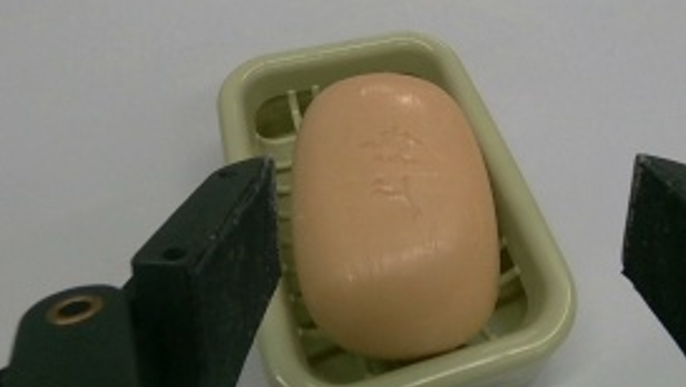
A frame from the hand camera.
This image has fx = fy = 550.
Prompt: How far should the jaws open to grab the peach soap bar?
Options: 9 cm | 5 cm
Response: 5 cm

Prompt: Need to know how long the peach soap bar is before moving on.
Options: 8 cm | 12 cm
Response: 8 cm

